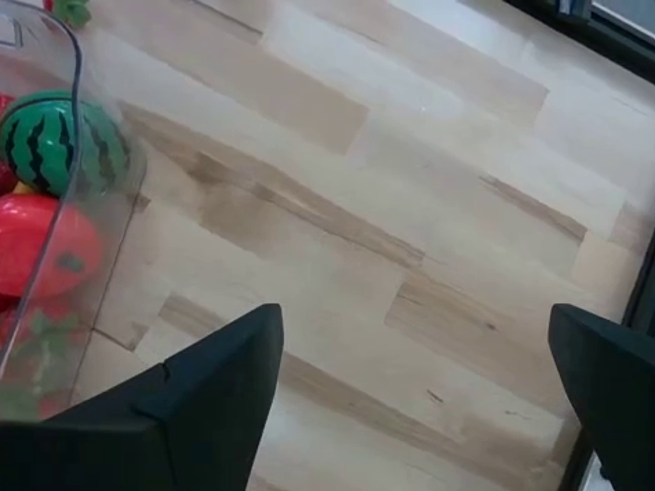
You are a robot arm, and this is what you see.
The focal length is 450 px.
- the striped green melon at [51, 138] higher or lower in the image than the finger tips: Higher
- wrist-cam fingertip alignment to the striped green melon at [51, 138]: Left: 190 mm, then up: 26 mm
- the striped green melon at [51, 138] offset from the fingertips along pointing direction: 147 mm
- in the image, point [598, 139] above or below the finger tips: Above
